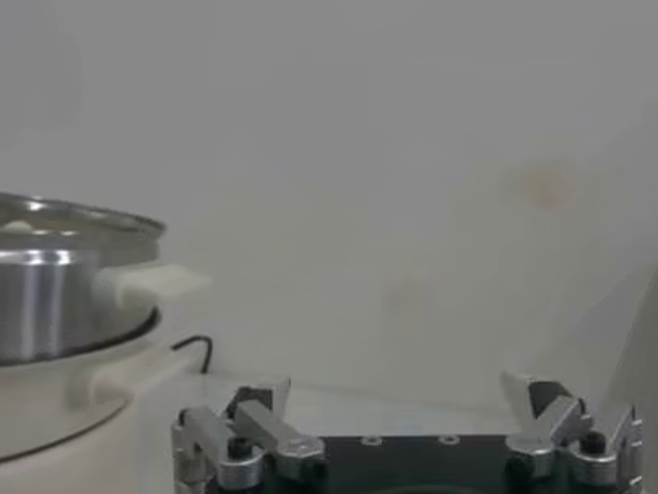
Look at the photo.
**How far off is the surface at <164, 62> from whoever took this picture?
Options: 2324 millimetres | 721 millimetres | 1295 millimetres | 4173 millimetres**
721 millimetres

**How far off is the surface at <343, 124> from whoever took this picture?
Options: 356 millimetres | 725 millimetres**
725 millimetres

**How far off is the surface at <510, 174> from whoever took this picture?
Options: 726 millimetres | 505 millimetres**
726 millimetres

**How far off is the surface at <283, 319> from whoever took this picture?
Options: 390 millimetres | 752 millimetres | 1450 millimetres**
752 millimetres

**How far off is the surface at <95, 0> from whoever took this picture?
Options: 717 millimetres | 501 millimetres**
717 millimetres

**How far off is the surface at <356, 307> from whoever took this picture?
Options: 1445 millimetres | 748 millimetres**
748 millimetres

